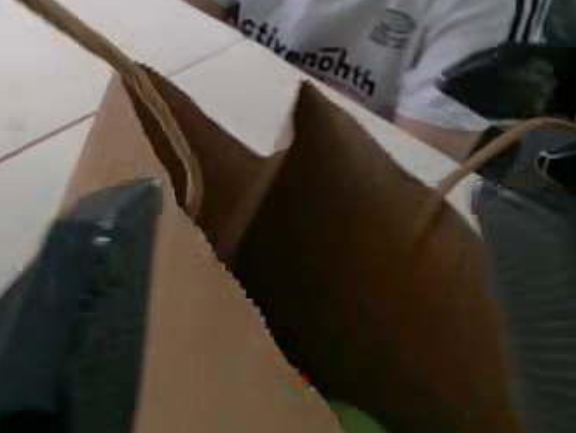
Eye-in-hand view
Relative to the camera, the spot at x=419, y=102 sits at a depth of 30 in.
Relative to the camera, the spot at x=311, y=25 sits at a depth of 32 in.
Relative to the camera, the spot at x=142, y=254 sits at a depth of 3 in.
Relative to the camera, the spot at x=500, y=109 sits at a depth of 9 in.
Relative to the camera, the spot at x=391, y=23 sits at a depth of 31 in.
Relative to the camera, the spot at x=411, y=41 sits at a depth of 30 in.
